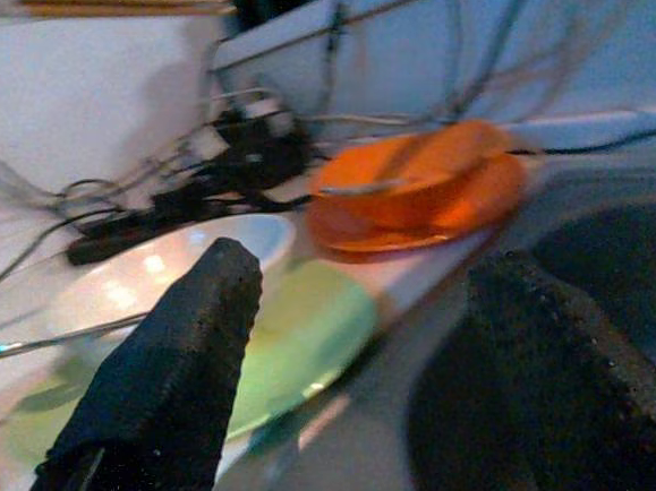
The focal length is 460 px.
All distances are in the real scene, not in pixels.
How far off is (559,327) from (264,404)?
20.6 cm

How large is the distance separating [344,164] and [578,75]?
25.0cm

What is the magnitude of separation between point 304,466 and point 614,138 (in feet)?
1.398

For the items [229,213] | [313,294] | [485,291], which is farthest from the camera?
[229,213]

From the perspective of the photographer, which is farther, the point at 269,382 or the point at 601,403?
the point at 269,382

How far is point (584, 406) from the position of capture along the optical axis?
64mm

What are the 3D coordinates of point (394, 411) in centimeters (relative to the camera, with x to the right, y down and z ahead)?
(3.4, 8.5, 23.3)

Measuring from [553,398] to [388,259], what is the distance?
0.311 meters

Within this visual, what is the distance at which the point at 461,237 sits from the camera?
1.234 feet

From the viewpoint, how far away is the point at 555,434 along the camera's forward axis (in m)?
0.070

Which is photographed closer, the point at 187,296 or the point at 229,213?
the point at 187,296

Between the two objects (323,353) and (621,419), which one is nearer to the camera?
(621,419)

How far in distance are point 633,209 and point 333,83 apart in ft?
1.440

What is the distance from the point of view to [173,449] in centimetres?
6.2

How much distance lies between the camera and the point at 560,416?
0.227 feet

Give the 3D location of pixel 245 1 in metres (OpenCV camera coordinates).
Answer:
(-0.146, -0.431, 0.784)

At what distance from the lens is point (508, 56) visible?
1.507 feet

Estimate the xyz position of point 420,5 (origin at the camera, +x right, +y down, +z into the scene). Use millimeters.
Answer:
(105, -273, 500)

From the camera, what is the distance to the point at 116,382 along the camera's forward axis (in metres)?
0.062

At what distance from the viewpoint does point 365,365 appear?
0.263 metres

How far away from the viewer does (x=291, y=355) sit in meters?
0.287

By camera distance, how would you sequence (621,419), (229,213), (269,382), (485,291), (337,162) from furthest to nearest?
(229,213), (337,162), (269,382), (485,291), (621,419)

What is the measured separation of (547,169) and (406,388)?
0.305m
